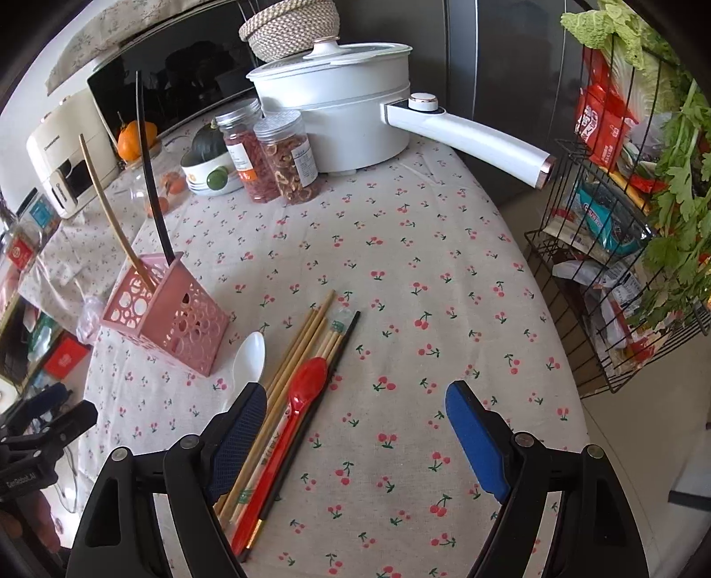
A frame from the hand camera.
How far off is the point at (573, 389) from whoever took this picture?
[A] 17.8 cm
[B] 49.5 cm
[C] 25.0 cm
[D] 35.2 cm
[A]
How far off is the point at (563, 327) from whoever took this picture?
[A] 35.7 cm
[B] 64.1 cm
[A]
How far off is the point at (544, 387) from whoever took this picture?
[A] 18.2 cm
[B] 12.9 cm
[A]
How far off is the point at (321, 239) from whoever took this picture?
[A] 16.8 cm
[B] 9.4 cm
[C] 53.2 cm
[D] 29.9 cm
[D]
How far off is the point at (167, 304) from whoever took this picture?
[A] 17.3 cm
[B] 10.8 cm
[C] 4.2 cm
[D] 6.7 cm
[A]
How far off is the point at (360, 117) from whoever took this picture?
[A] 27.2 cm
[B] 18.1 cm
[A]
